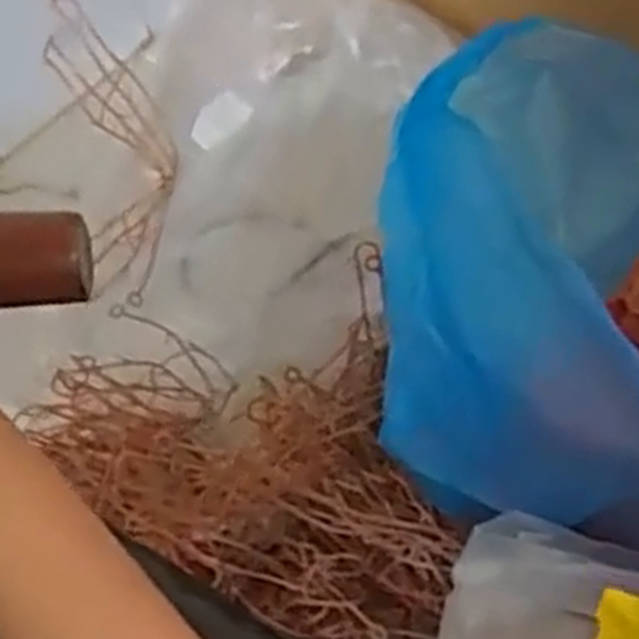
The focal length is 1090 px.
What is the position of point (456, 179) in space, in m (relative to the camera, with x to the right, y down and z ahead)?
(0.111, -0.113, 0.876)

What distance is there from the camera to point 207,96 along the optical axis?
1.370 meters

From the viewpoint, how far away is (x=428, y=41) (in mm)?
1370

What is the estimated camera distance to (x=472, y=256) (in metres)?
0.867

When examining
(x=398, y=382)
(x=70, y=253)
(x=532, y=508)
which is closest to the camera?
(x=70, y=253)

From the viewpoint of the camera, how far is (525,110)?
40.03 inches

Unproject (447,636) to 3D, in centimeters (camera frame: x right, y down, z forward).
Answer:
(9.0, 22.4, 75.7)

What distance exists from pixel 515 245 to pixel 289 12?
0.688 metres

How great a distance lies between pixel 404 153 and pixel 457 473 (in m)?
0.277

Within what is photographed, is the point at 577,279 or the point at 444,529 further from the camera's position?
the point at 444,529

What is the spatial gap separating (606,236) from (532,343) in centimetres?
33.9

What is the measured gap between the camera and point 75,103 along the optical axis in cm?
128.0

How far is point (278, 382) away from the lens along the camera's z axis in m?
1.152

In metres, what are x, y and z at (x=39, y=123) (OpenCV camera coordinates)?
(-0.313, -0.220, 1.266)

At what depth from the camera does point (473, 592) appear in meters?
0.766

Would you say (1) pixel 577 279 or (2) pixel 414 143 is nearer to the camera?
(1) pixel 577 279

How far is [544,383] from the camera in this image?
81.4 cm

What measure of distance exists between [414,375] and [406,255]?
10.3cm

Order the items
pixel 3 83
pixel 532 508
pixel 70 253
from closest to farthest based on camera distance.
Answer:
pixel 70 253
pixel 532 508
pixel 3 83

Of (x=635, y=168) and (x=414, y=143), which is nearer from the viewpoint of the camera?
(x=414, y=143)

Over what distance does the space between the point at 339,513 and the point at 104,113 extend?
0.589 metres

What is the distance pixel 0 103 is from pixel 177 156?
7.91 inches

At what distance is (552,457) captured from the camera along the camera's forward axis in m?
0.807
